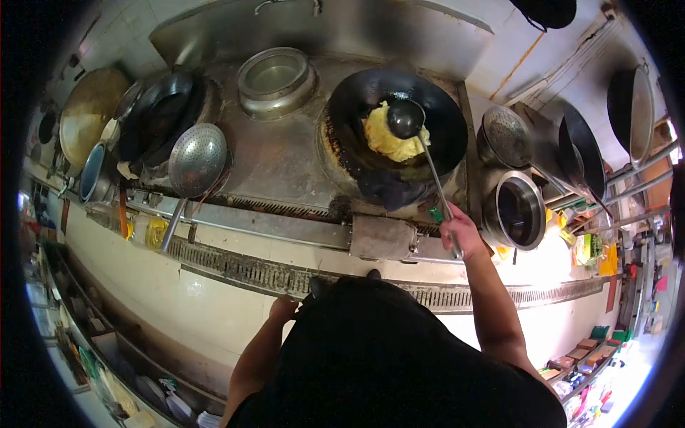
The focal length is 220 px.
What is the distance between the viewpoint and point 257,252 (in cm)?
133.5

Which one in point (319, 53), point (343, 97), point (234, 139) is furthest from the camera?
point (319, 53)

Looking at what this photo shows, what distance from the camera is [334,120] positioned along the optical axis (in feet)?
2.15

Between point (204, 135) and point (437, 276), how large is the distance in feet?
5.09

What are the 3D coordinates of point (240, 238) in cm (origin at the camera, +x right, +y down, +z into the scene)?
(-75.8, 17.6, 132.6)

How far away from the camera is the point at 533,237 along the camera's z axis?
2.075 feet

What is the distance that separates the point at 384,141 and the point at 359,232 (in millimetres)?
330

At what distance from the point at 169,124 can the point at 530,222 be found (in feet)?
4.92

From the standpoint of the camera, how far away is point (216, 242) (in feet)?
4.34

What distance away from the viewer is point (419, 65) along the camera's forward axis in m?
0.87

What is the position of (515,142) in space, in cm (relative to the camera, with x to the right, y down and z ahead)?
(69.6, -30.4, 72.0)

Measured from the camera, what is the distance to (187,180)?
66.8 centimetres

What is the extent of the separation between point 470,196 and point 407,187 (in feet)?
1.33

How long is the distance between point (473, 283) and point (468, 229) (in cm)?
12.4

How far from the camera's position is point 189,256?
127.7 cm

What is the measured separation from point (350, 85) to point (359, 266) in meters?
1.08

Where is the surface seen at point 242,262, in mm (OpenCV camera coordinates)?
(-749, 337, 1315)

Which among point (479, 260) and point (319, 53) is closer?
point (479, 260)

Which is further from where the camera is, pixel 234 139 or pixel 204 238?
pixel 204 238

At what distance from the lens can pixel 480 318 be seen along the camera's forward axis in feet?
1.25

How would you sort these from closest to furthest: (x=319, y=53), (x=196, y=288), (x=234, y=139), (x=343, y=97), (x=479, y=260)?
(x=479, y=260) < (x=343, y=97) < (x=234, y=139) < (x=319, y=53) < (x=196, y=288)

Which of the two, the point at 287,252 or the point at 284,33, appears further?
the point at 287,252

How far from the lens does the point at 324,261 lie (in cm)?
138.5
